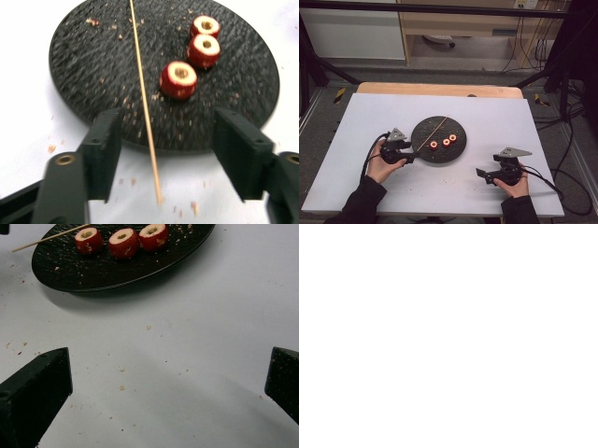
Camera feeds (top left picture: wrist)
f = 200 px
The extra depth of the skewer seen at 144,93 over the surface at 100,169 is 9.9 cm.
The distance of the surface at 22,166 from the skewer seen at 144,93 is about 10.5 cm.
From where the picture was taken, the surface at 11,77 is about 17.6 cm away.
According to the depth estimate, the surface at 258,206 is 14.7 cm from the camera.
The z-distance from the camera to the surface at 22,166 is 14.0 cm.
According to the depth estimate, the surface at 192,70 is 16.9 cm from the camera.
